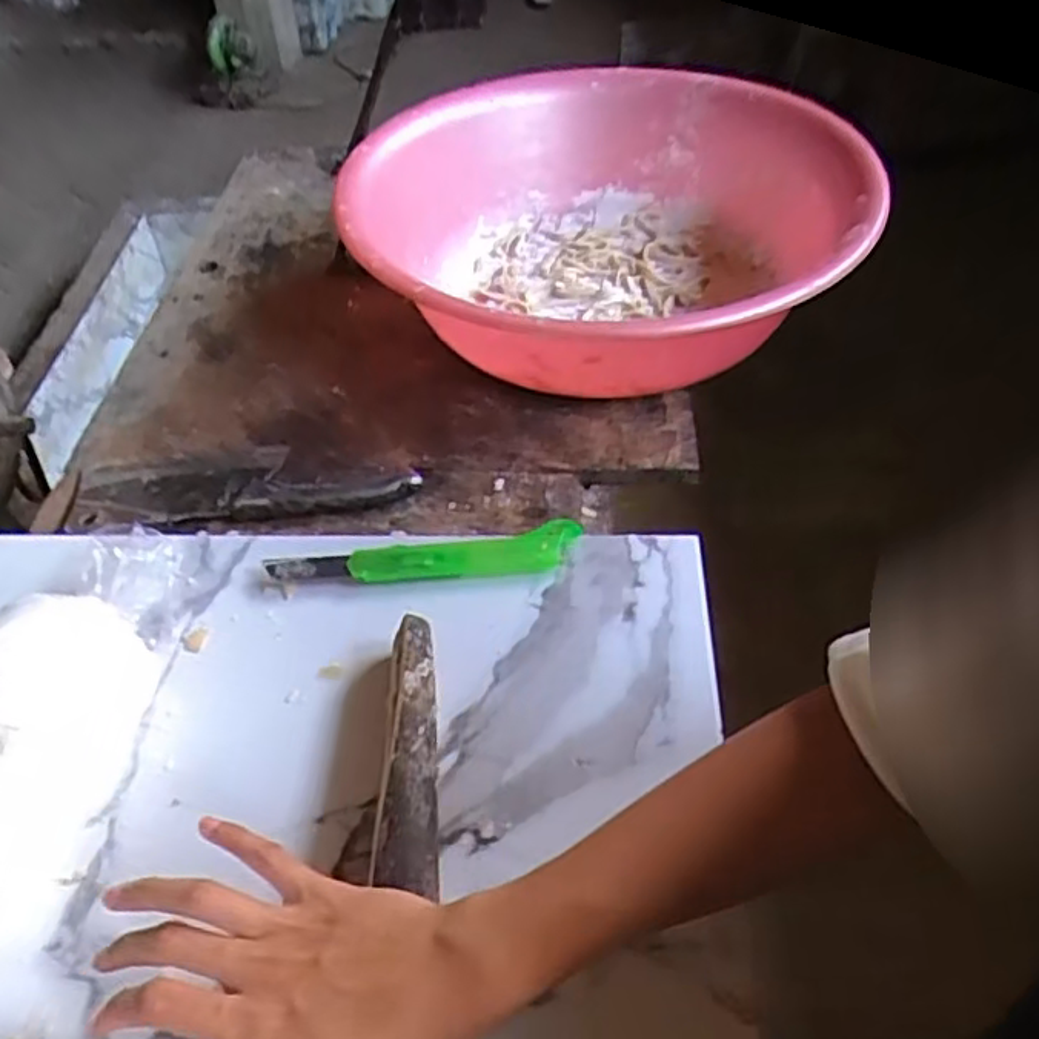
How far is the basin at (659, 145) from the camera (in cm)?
68.8
